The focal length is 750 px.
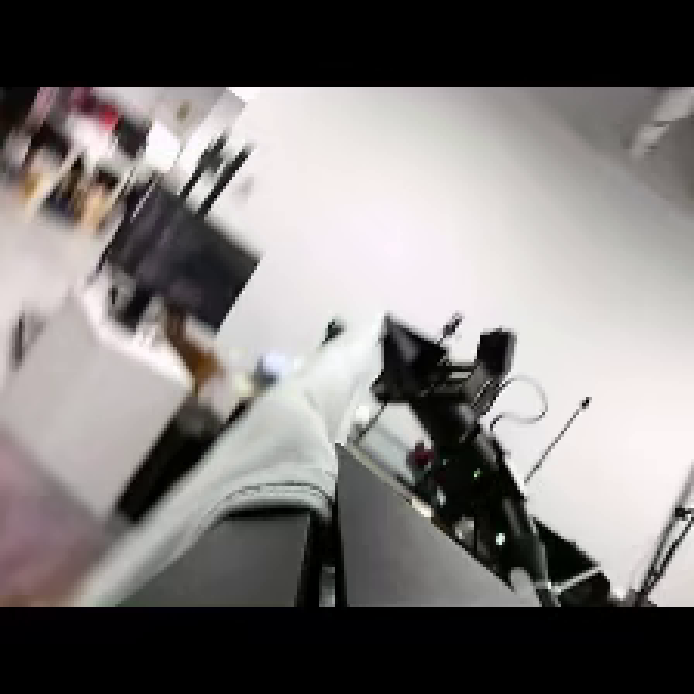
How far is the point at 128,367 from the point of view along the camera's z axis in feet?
7.501

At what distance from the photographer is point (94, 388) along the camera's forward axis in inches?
89.92

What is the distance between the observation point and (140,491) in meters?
2.493

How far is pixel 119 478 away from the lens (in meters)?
2.422

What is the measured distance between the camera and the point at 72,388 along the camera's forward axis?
226.6 cm

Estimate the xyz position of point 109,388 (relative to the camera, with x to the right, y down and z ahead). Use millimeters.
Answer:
(-659, 92, 2298)

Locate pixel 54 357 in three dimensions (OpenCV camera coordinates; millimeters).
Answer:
(-874, -4, 2414)

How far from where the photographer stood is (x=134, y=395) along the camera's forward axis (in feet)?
7.658

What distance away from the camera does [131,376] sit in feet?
7.557

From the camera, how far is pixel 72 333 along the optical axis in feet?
7.770

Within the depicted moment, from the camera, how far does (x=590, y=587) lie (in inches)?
67.80

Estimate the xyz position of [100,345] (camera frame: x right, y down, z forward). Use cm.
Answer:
(-67.0, -4.1, 223.9)
